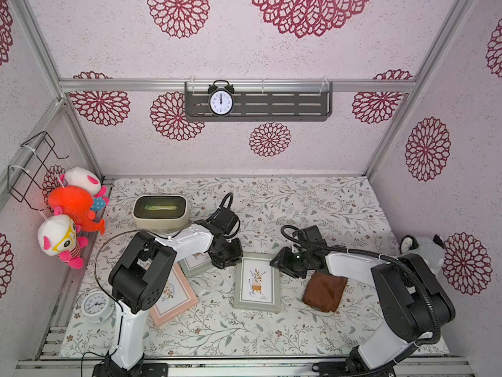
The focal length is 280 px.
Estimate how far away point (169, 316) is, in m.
0.848
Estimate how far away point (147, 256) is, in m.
0.582
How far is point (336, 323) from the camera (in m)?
0.852
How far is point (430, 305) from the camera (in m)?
0.427
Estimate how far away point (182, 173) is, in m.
1.263
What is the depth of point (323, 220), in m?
1.097
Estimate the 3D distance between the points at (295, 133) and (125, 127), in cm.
66.8
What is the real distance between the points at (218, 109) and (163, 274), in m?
0.592
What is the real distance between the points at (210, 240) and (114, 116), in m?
0.653
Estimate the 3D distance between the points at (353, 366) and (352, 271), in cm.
24.6
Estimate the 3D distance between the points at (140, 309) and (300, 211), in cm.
77.8
